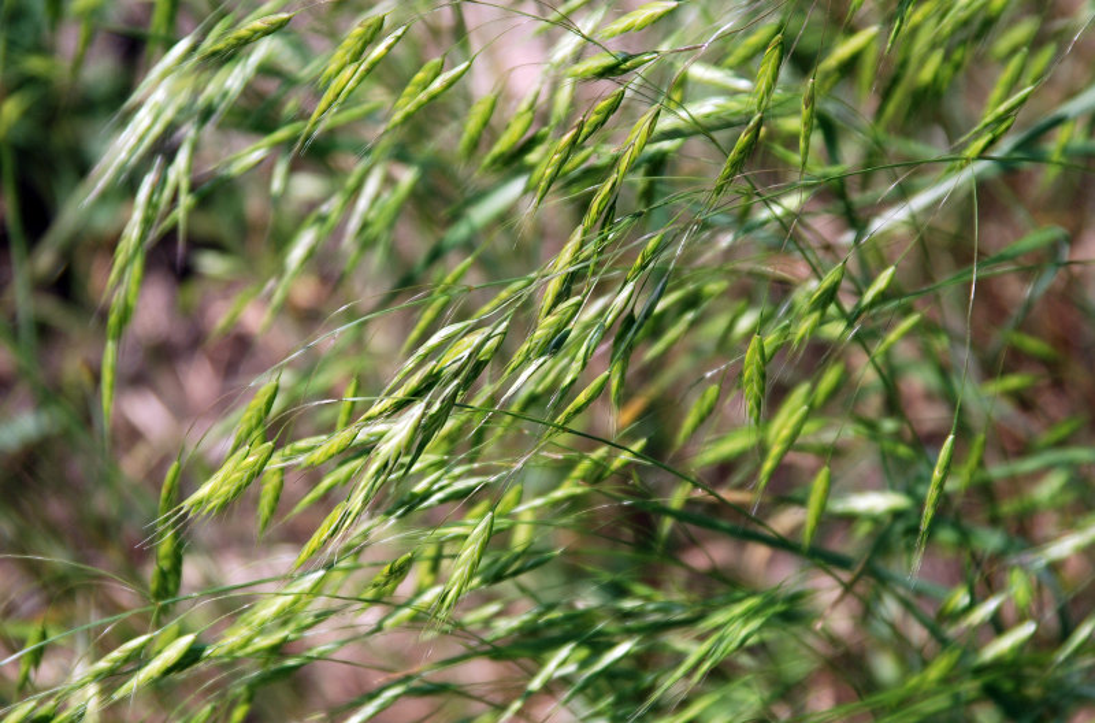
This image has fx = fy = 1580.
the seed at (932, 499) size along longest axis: 2.4 cm
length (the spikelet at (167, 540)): 2.4 cm
